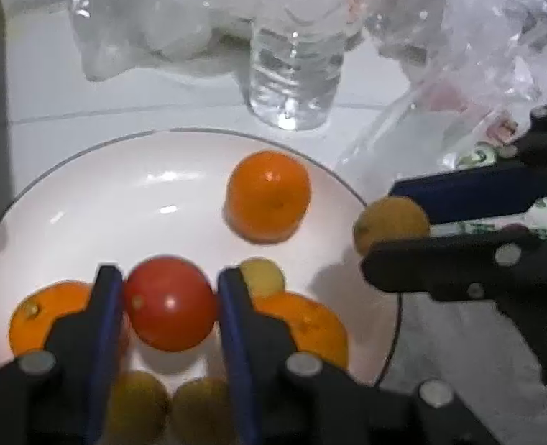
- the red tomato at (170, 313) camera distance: 110 millimeters
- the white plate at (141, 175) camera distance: 222 millimeters
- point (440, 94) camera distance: 279 millimeters
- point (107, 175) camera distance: 213 millimeters
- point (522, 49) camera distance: 295 millimeters
